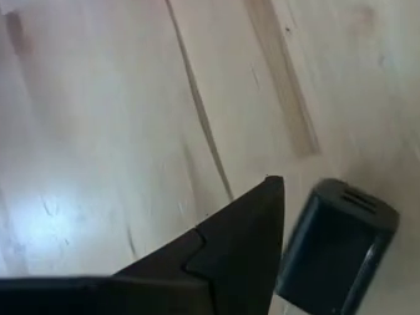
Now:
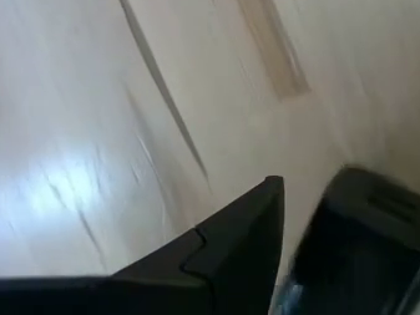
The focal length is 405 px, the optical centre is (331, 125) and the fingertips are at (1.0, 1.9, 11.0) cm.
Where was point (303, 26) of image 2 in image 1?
[321, 111]
